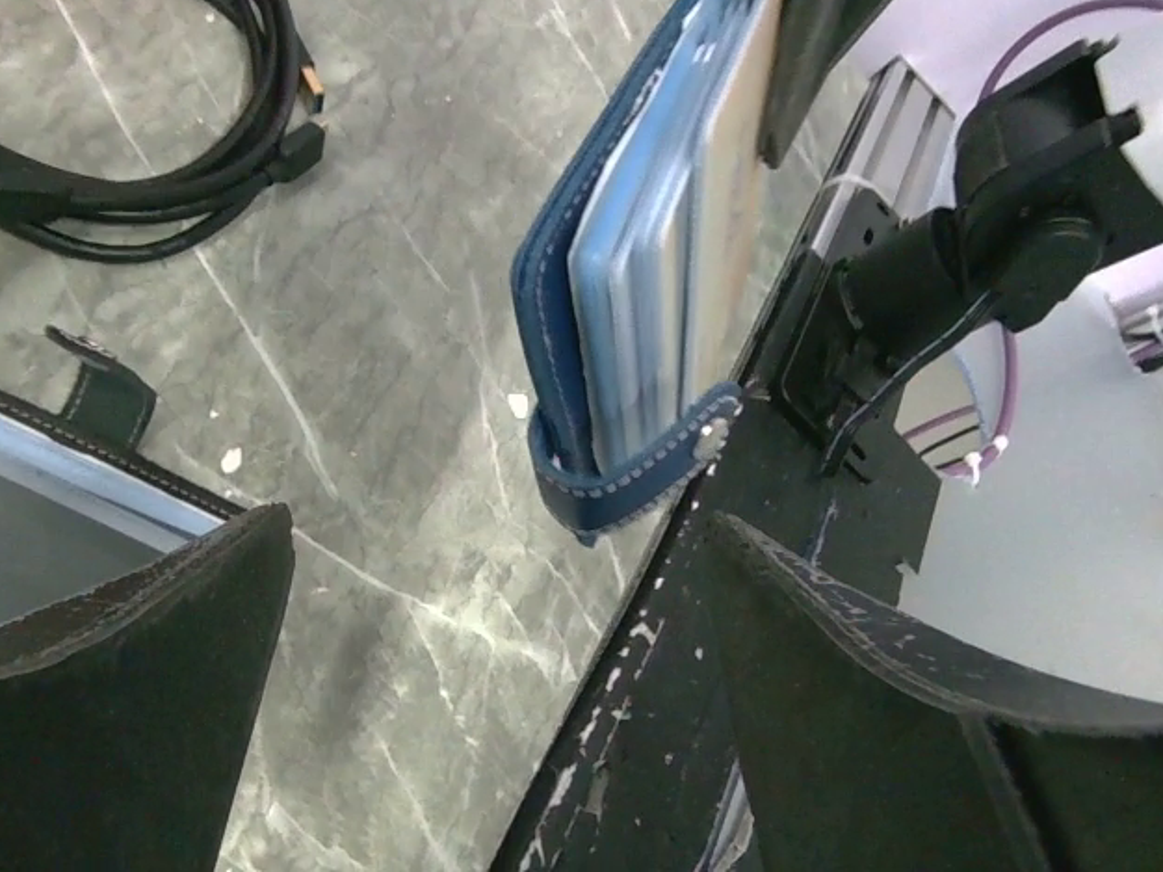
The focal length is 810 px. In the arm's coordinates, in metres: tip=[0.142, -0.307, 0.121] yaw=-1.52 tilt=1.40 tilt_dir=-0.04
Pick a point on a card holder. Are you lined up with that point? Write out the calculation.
Card holder: at (593, 501)
Where the gripper would land if it went straight down: (320, 642)
Error right in the image ≈ 0.011 m
Error up in the image ≈ 0.001 m
Image right, in the arm's axes = (cos(yaw), sin(yaw)) = (cos(-1.52), sin(-1.52)) = (0.051, -0.999)
Image up, in the arm's axes = (-sin(yaw), cos(yaw)) = (0.999, 0.051)
Move = error right · image right + error up · image up = 0.011 · (0.051, -0.999) + 0.001 · (0.999, 0.051) = (0.002, -0.011) m
Target = tip + move = (0.142, -0.307) + (0.002, -0.011) = (0.144, -0.318) m
Length of the move = √(0.002² + (-0.011)²) = 0.011 m
Lined up (within 0.02 m)? 0.011 < 0.02, so yes
